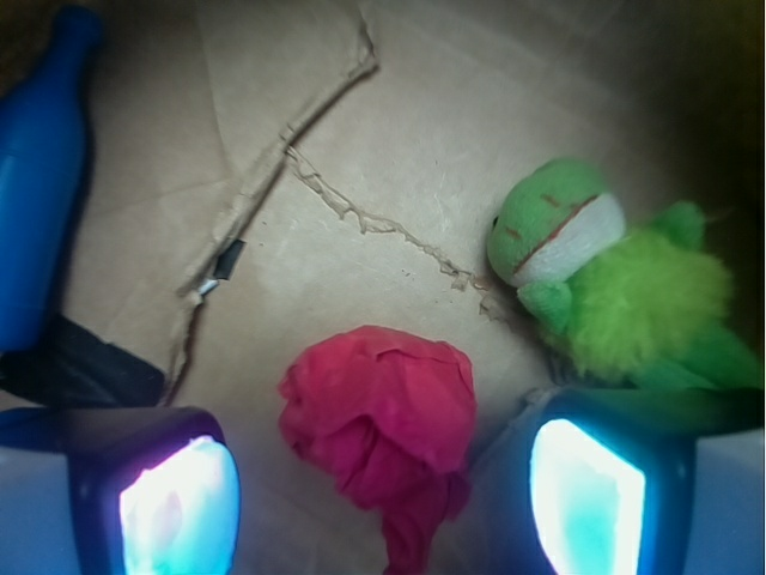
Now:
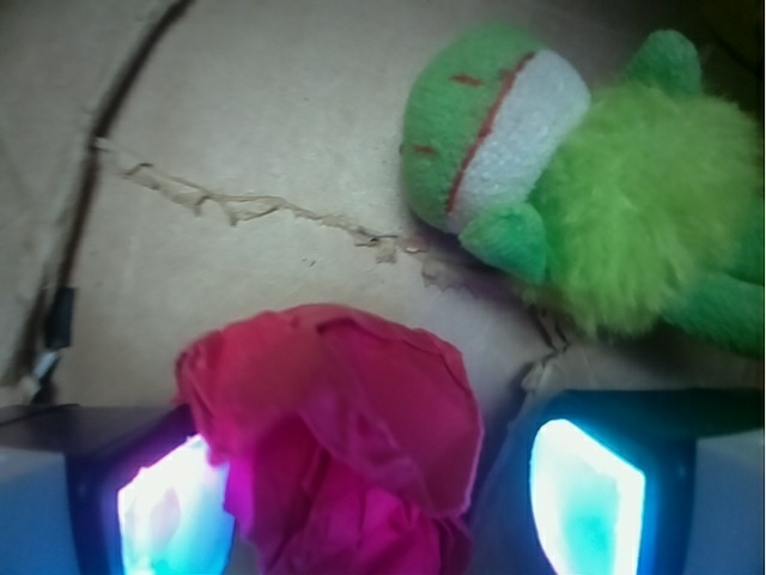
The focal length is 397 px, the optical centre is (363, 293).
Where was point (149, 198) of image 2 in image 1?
[312, 197]
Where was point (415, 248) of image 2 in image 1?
[481, 286]
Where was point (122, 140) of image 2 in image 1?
[305, 153]
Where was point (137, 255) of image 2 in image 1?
[292, 233]
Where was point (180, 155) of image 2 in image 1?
[341, 175]
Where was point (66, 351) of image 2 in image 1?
[223, 282]
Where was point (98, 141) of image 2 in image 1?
[290, 149]
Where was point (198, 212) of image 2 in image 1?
[342, 217]
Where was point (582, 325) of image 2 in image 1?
[576, 366]
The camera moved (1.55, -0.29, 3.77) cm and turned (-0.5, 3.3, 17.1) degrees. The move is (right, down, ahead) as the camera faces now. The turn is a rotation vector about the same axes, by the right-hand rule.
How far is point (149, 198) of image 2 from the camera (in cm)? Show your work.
Same point in image 1: (312, 197)
Lens distortion: small
With the camera's turn undone = (312, 197) rotated by (0.5, -3.3, -17.1) degrees = (262, 215)
Disparity in x = 262 - 149 = 113 px
Pixels from centre = 262 - 363 = -101 px
Depth = (focal length · move right - pixels from centre · move ahead) / disparity = (397 · 1.55 - (-101) · 3.77) / 113 = (615.35 - (-380.77)) / 113 = 996.12 / 113 = 8.8 cm
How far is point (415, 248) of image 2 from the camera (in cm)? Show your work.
Same point in image 1: (481, 286)
Lens distortion: small
With the camera's turn undone = (481, 286) rotated by (0.5, -3.3, -17.1) degrees = (449, 252)
Disparity in x = 449 - 415 = 34 px
Pixels from centre = 449 - 363 = 86 px
Depth = (focal length · move right - pixels from centre · move ahead) / disparity = (397 · 1.55 - 86 · 3.77) / 34 = (615.35 - 324.22) / 34 = 291.13 / 34 = 8.6 cm
